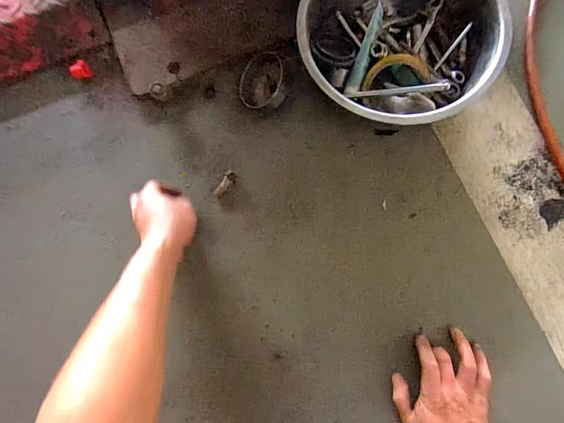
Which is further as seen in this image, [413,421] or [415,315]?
[415,315]

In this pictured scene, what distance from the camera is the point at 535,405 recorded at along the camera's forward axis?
43.2 centimetres

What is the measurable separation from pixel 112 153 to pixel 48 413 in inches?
16.47

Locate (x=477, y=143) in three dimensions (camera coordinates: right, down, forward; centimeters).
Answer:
(30.5, -10.5, 50.1)

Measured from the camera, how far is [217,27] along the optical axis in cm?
54.5

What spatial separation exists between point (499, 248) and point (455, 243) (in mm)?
59

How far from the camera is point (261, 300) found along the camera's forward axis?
0.534 m

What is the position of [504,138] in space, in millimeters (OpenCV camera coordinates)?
(348, -113, 499)

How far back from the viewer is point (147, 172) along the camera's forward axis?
54.2 centimetres

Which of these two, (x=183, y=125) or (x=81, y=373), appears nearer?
(x=81, y=373)

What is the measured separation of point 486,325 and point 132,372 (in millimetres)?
470

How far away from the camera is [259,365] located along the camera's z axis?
1.684 ft

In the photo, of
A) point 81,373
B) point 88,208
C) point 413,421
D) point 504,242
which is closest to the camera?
point 81,373

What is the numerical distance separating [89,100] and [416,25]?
53.4 centimetres

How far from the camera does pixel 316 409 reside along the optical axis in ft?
1.609

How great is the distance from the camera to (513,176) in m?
0.488

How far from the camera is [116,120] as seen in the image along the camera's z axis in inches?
21.90

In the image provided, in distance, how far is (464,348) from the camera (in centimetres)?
42.6

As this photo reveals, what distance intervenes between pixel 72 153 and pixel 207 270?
11.57 inches

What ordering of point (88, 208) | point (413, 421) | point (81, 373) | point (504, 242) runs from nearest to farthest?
1. point (81, 373)
2. point (413, 421)
3. point (504, 242)
4. point (88, 208)

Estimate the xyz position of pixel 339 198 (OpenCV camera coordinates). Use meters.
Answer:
(0.094, -0.020, 0.525)

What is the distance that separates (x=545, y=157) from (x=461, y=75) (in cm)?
18.9
